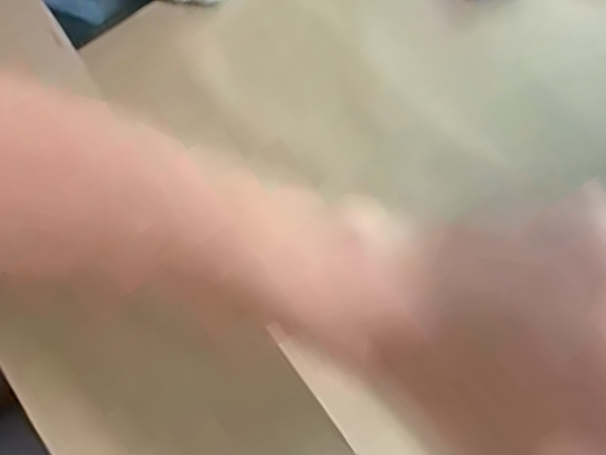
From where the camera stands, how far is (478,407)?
0.252 m

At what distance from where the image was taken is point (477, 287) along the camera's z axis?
0.256m

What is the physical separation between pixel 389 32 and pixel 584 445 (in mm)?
312

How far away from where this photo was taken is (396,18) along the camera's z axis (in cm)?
50.1

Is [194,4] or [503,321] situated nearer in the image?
[503,321]

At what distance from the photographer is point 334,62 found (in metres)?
0.472

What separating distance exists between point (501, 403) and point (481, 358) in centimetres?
1.4

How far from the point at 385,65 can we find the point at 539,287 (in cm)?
25.9

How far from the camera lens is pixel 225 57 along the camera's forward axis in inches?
17.97

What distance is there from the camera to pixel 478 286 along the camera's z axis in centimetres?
25.6

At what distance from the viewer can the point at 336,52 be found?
47.7 centimetres

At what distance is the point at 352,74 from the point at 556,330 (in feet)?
0.850

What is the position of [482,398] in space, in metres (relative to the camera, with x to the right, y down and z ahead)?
(0.054, 0.051, 0.252)

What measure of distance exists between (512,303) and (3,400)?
16.11 inches

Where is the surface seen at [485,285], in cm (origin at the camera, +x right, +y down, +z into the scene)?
(5.6, 1.7, 25.5)

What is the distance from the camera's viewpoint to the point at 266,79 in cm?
45.5

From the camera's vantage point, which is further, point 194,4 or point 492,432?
point 194,4

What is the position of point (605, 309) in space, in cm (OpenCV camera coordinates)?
(8.6, 2.3, 24.2)

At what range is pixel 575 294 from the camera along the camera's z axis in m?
0.245

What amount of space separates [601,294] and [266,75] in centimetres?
26.0
